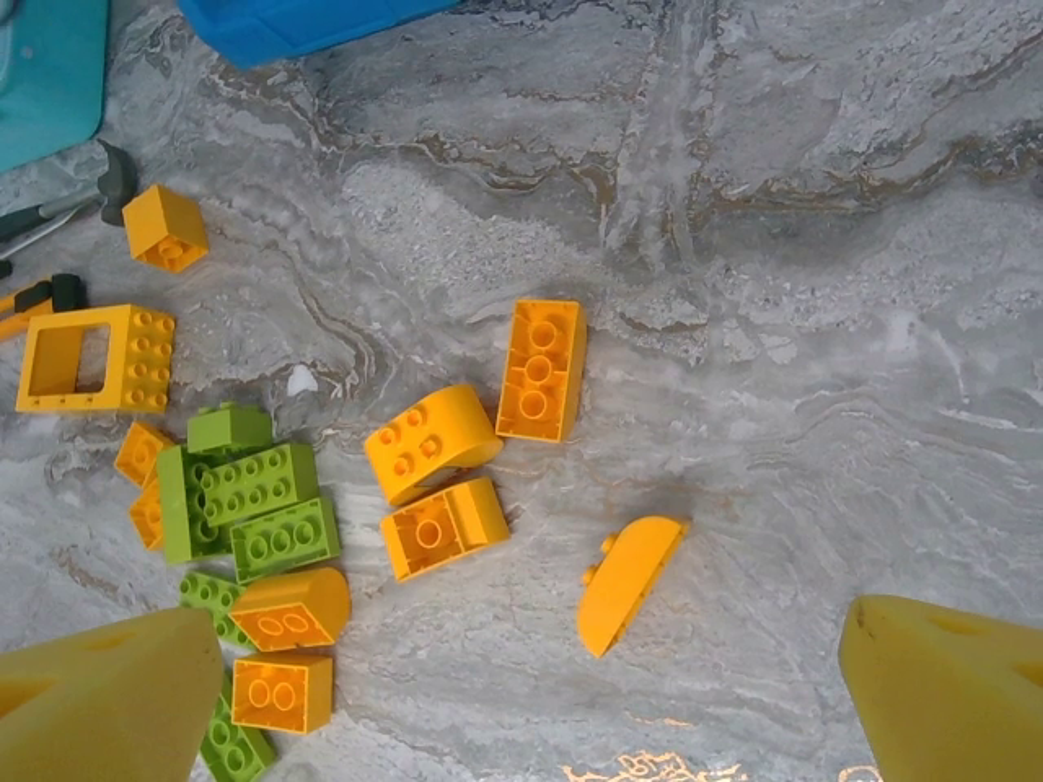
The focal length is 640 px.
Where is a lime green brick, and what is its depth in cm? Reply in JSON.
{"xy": [295, 536], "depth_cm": 33.8}
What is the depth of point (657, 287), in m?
0.297
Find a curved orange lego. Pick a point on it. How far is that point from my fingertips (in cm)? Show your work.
Where the fingertips would meet: pixel (531, 632), depth ≈ 9.3 cm
Curved orange lego: pixel (639, 553), depth ≈ 25.1 cm
Ahead = object depth - fingertip depth = 25.1 - 9.3 = 15.8 cm
Right of the fingertips ≈ 4.5 cm
Down from the fingertips ≈ 2.8 cm
Distance = √(ahead² + right² + down²) = √(15.8² + 4.5² + 2.8²) = 16.7 cm
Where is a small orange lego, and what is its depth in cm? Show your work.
Pixel: (444, 435)
Edges: (375, 470), (486, 414)
Span in pixels = √((486 - 375)² + (470 - 414)²) = 124 px
Actual span ≈ 5.8 cm
Distance = focal length × actual span / span in pixels = 640 × 5.8 / 124 = 29.9 cm
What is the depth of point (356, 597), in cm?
33.2
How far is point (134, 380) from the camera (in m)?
0.382
